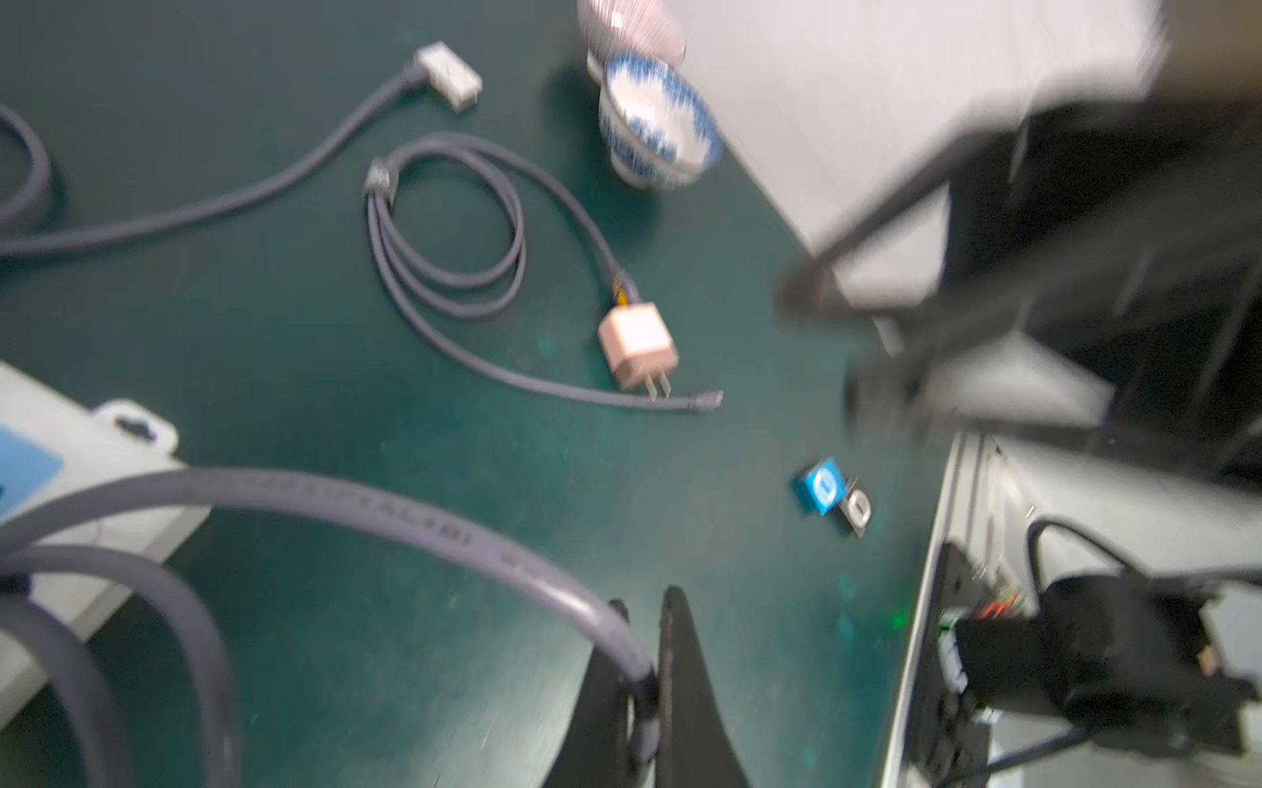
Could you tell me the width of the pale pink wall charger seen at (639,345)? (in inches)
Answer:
1.9in
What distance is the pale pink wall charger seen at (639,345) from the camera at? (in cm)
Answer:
29.3cm
